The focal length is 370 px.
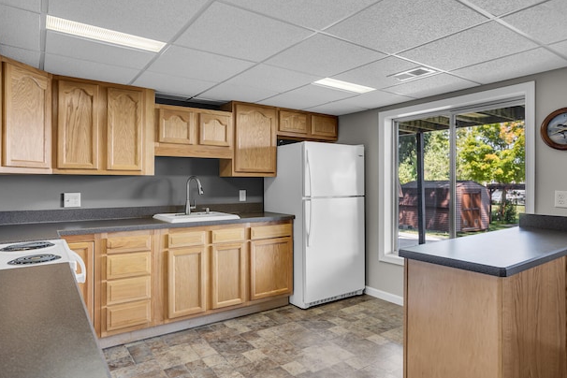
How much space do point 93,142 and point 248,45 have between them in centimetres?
158

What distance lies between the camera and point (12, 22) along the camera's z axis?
1866mm

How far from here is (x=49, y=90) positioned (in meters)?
2.72

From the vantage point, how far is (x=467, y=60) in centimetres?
247

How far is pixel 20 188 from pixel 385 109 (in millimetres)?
3421

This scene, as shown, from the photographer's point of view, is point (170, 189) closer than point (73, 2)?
No

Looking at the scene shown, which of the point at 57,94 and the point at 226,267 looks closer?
the point at 57,94

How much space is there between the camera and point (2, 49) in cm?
221

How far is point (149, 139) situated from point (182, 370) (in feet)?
6.05

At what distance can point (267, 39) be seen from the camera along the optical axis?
2.12m

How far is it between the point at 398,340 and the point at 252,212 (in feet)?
6.32

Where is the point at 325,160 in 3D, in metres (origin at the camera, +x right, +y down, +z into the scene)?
(0.42, -0.29, 3.76)

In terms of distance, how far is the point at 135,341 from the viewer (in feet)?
9.59

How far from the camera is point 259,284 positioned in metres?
3.55

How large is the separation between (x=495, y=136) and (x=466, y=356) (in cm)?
227

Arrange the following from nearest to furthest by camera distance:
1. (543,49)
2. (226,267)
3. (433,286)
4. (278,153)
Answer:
(433,286), (543,49), (226,267), (278,153)

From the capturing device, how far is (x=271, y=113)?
12.9 feet

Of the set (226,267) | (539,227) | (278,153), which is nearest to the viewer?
(539,227)

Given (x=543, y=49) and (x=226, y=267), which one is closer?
(x=543, y=49)

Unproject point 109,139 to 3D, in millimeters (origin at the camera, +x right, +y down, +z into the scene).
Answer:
(-1418, -399, 3006)

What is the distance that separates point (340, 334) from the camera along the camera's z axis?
305 cm

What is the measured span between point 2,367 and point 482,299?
158cm

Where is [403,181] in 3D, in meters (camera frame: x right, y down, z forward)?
(1.30, -0.08, 4.02)
